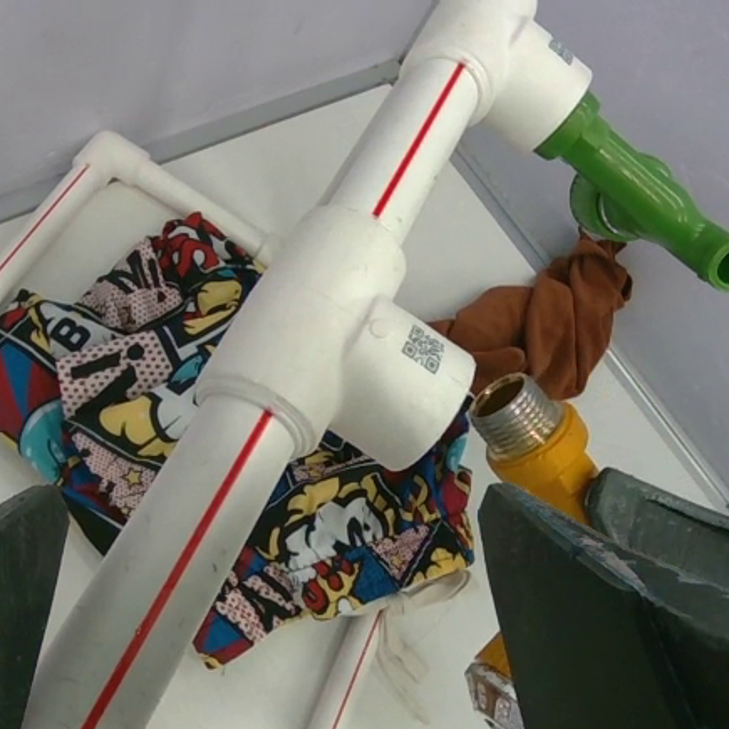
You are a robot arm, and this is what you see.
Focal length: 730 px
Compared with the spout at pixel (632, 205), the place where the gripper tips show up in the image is lower.
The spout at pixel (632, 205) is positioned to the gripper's right.
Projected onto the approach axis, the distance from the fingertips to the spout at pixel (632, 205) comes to 15.1 centimeters.
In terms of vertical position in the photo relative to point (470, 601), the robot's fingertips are further up.
